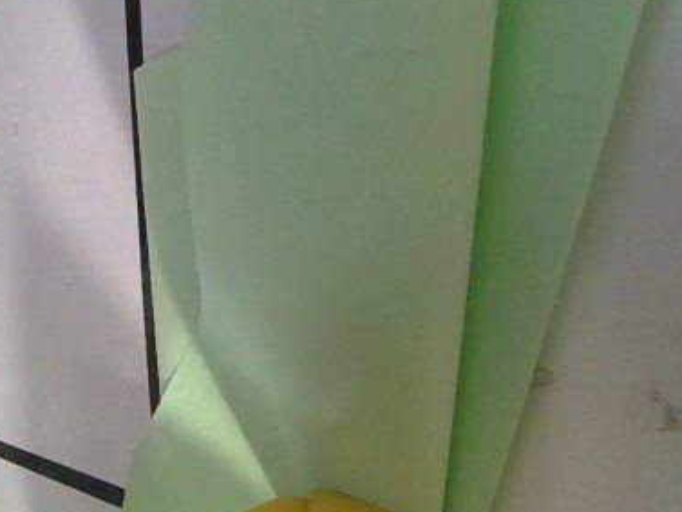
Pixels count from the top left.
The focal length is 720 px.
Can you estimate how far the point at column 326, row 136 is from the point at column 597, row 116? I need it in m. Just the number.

0.031

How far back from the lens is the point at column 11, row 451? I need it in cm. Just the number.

14.8

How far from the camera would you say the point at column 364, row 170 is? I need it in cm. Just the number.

8.4

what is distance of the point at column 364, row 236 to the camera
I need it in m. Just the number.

0.085

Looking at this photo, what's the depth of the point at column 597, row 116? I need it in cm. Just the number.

6.9

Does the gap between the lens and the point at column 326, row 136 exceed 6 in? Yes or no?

no

